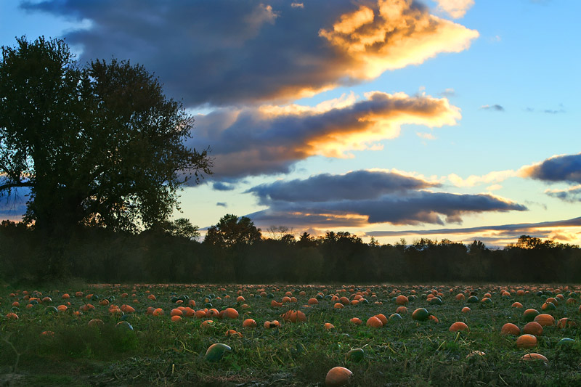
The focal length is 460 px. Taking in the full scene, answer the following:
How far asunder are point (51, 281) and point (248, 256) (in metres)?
23.3

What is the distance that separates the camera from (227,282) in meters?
35.3

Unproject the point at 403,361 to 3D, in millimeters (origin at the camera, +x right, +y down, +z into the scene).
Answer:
(1116, 1658, 4523)

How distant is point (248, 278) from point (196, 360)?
36.1 m

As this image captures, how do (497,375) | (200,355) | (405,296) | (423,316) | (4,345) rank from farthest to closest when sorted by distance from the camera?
(405,296) → (423,316) → (4,345) → (200,355) → (497,375)

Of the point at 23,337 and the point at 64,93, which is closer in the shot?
the point at 23,337

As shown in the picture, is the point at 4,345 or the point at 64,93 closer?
the point at 4,345

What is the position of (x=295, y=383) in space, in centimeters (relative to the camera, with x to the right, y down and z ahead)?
(5, 173, 418)

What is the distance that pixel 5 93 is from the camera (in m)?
21.1

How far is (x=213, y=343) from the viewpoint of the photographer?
5.75m

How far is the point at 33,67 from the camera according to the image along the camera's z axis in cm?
2166

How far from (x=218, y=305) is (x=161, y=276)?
93.8 ft

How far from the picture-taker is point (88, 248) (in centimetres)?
2719

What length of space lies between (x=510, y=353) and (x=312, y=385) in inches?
85.1

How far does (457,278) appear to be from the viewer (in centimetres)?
4494

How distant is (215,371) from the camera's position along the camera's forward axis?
477 centimetres

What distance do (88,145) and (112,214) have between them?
14.2 feet

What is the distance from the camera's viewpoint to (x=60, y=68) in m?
22.7

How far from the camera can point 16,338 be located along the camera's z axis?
6.42m

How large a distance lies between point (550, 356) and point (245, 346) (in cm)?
330

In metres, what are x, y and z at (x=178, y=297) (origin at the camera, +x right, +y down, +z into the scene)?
(-3.28, 3.04, 13.39)

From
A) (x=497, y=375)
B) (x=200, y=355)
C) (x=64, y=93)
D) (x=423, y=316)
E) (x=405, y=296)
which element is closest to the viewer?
(x=497, y=375)

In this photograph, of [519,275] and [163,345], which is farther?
[519,275]
